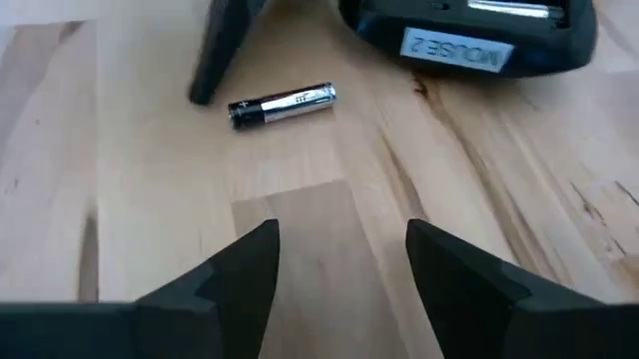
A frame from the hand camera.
Q1. If a cloth were dragged sideways across the view toward the right, which would be the final one it met, the small white paper label at (480, 54) or the battery at (254, 113)?
A1. the small white paper label

Q2. Which thirds line would the small white paper label at (480, 54) have to cross the centre of the frame to reach: right or left?
A2. left

Q3. Starting a slow upward pan at the bottom of the picture, which would a viewer see before the other: the battery at (254, 113) or the small white paper label at (480, 54)?
A3. the battery

